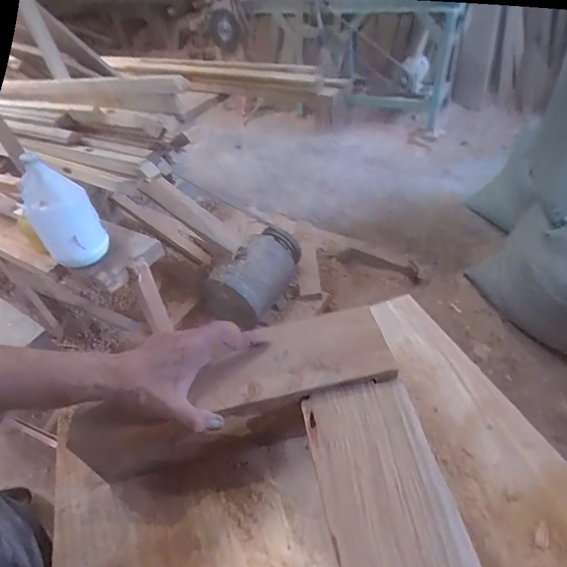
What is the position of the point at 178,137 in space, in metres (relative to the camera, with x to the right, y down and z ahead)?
(-0.306, -0.424, 1.166)

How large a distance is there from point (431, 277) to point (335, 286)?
0.418 meters

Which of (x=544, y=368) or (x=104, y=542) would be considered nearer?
(x=104, y=542)

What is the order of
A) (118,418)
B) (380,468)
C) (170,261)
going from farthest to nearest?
(170,261), (118,418), (380,468)

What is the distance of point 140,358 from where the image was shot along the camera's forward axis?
1.380 ft

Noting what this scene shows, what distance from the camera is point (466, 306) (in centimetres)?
162.6

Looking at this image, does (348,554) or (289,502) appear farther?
(289,502)

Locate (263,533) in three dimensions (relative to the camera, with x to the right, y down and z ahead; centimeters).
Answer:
(-2.1, 26.3, 42.3)

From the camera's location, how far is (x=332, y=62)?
241.3 cm

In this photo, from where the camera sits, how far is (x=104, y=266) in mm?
1048

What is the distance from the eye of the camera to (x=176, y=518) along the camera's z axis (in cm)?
44.8

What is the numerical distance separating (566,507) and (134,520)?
0.451 meters

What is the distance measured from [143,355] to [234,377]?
10.1cm

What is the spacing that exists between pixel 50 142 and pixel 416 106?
2.105m

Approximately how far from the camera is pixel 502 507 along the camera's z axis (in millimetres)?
407

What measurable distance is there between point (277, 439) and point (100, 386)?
0.686ft

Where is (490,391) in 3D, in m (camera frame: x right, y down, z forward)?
(0.260, 0.136, 0.504)

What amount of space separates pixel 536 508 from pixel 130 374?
430mm

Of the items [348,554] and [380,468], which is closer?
[348,554]

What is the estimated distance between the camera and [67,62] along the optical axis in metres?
1.498

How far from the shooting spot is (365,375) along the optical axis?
0.430 metres

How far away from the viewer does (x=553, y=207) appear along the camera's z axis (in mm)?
1243

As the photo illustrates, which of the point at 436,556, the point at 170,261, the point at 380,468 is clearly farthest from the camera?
the point at 170,261
